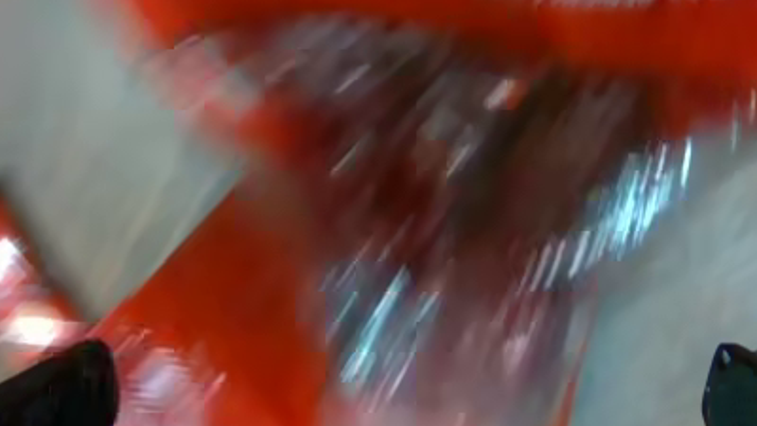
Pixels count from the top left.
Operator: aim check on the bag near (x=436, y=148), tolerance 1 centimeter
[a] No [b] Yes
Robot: a
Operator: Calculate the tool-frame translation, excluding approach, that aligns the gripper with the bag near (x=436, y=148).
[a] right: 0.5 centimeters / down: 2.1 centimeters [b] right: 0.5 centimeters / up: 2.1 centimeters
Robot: b
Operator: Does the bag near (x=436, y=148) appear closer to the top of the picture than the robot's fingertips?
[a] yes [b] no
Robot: a
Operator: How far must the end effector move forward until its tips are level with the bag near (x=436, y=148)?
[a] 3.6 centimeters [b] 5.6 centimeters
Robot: a
